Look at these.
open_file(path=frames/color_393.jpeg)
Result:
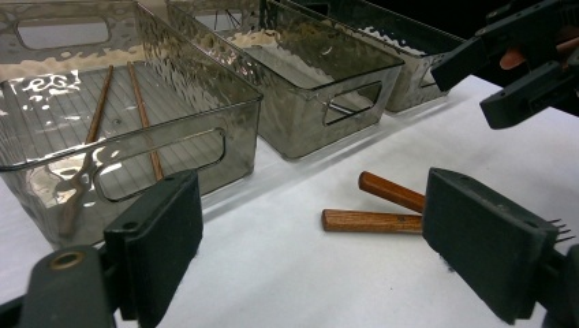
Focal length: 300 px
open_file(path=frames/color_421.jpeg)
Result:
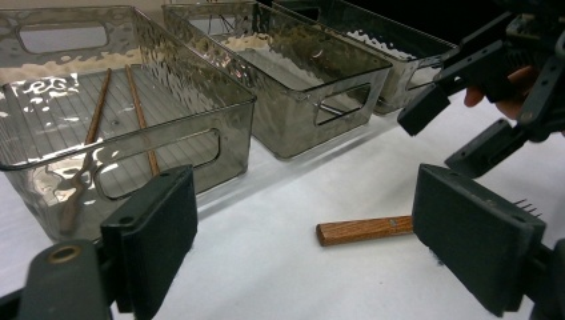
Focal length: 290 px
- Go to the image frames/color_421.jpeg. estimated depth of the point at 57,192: 0.156 m
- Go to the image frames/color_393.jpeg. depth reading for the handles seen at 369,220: 0.227 m
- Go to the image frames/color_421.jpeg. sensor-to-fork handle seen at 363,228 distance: 0.224 m
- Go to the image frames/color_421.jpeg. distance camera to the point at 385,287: 0.199 m
